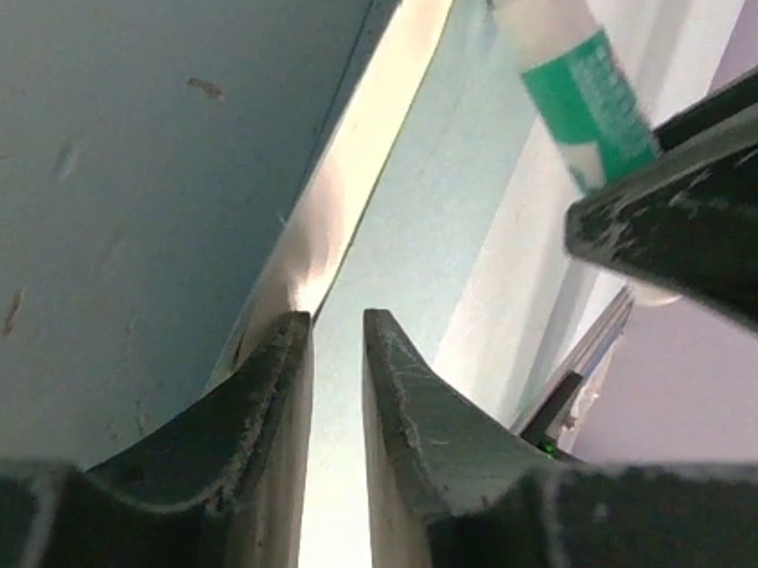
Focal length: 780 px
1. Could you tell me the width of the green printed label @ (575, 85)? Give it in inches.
Just about 0.7 in.
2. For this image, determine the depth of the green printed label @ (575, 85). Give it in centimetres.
Approximately 16.2 cm.
